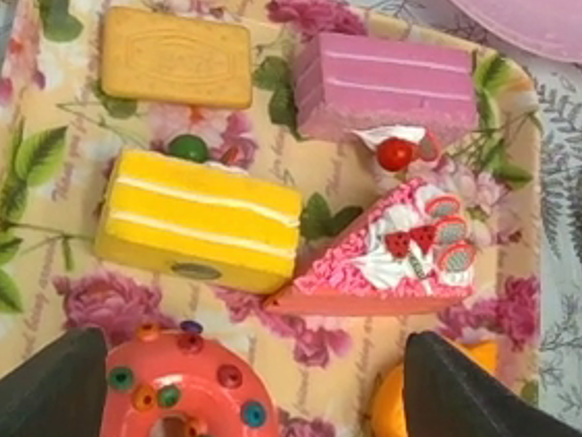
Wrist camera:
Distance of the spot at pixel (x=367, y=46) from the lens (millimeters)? 337
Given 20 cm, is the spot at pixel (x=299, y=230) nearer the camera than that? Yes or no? No
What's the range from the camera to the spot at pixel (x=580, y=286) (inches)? 15
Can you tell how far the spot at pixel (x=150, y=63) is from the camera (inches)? 13
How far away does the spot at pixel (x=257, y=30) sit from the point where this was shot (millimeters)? 354
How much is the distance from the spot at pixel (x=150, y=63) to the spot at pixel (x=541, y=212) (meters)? 0.18
